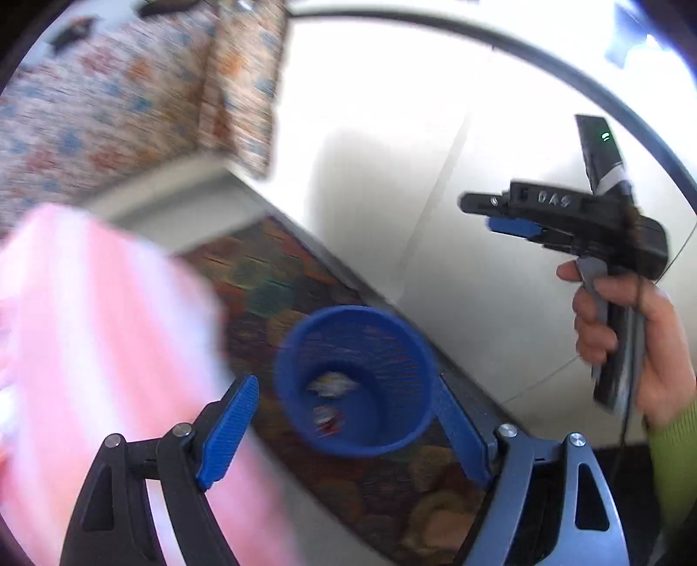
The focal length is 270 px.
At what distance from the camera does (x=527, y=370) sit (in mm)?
458

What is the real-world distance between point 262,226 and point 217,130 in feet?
1.32

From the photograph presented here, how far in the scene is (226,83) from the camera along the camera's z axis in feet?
1.87

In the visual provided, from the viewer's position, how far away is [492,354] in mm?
515

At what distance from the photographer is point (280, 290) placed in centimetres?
75.6

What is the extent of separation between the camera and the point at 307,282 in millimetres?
795

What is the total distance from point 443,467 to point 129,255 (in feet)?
2.30

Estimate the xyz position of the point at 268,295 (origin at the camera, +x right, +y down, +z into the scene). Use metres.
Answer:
(-0.213, -0.007, 0.737)

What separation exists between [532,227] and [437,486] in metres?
0.58

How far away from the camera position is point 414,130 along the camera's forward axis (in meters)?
0.40

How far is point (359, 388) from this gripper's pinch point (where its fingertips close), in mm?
491

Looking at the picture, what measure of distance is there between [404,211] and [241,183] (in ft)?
2.75

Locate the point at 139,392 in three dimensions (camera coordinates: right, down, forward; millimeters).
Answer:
(-118, 55, 113)

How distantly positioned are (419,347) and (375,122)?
43.7 centimetres

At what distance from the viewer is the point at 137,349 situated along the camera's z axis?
12.8 cm

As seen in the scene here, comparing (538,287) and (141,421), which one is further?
(538,287)

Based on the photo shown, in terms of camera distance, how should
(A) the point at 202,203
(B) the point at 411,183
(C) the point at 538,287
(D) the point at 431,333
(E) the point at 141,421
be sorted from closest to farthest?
1. (E) the point at 141,421
2. (C) the point at 538,287
3. (B) the point at 411,183
4. (D) the point at 431,333
5. (A) the point at 202,203

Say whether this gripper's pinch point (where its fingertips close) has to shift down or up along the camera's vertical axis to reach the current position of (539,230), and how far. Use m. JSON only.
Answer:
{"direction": "up", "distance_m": 0.098}

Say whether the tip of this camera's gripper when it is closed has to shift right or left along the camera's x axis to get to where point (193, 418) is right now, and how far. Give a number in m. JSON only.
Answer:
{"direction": "left", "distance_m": 0.080}

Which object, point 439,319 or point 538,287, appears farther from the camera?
point 439,319

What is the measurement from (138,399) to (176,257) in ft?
2.62

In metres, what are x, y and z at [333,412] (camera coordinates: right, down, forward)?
(-0.023, 0.249, 0.538)

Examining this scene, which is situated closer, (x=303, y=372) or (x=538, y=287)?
(x=538, y=287)

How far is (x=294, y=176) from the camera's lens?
0.70 meters

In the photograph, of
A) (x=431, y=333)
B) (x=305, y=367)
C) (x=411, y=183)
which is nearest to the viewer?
(x=411, y=183)

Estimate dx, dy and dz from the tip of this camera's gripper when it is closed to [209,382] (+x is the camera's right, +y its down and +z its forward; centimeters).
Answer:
(-7.7, 1.4, 0.4)

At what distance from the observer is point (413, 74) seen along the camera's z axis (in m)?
0.33
